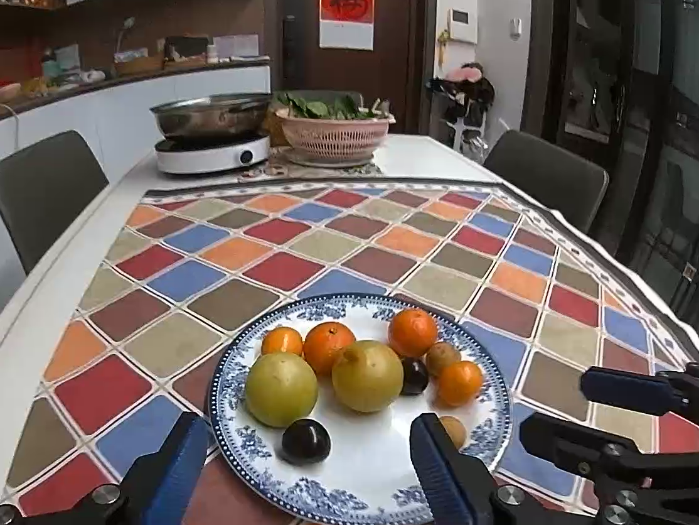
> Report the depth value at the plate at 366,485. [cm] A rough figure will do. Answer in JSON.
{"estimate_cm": 21}
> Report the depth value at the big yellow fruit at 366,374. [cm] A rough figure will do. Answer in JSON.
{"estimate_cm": 24}
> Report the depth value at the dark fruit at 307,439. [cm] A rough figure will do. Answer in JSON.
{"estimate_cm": 22}
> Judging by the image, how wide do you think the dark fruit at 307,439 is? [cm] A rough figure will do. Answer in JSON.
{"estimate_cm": 3}
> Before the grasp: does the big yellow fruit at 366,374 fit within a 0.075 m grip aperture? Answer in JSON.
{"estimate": true}
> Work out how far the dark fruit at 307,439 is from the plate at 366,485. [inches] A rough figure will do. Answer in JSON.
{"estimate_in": 2}
